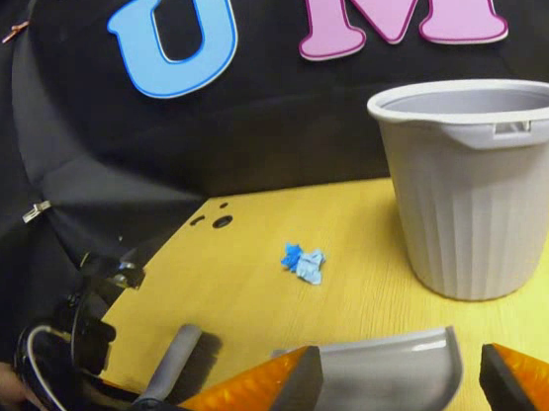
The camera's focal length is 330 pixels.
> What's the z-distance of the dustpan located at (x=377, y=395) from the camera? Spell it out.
Nine inches
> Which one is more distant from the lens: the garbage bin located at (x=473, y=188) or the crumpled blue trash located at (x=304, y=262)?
The crumpled blue trash
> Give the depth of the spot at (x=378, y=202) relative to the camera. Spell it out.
Twenty-two inches
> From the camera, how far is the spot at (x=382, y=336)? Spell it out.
Twelve inches
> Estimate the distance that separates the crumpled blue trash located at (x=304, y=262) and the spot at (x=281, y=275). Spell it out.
Two inches
